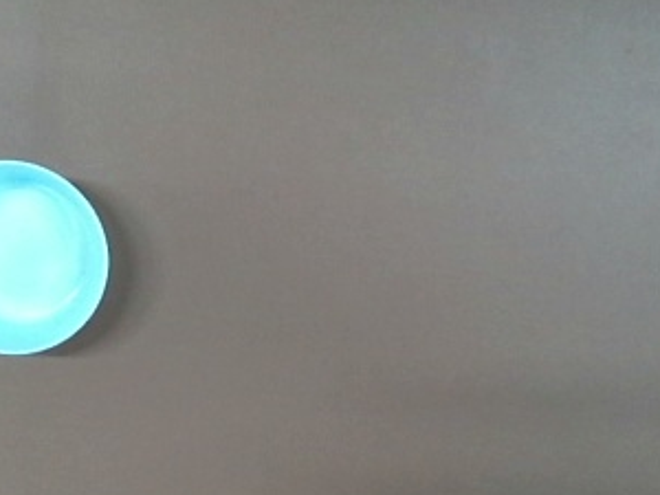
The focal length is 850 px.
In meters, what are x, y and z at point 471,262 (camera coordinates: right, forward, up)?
(0.094, 0.594, -0.012)

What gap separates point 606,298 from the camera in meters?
0.610

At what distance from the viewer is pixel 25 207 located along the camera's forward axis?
1.784 feet

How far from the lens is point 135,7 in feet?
1.803

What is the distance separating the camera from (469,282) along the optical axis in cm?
59.5

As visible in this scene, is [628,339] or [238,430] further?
[628,339]

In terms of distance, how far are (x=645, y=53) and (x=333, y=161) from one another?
0.711 ft

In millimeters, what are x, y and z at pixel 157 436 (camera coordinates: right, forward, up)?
(-119, 569, -130)

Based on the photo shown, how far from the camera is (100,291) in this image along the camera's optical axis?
20.52 inches

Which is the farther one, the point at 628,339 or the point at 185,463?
the point at 628,339

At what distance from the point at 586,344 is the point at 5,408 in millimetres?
403

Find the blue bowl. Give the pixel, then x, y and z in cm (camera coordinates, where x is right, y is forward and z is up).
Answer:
(14, 256), at (-20.8, 54.5, -0.5)

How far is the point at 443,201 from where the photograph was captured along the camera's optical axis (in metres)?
0.589

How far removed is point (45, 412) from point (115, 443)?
0.053 m

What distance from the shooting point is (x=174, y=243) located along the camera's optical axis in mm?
564

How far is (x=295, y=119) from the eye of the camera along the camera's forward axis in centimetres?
57.1

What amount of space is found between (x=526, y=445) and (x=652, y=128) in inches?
9.05
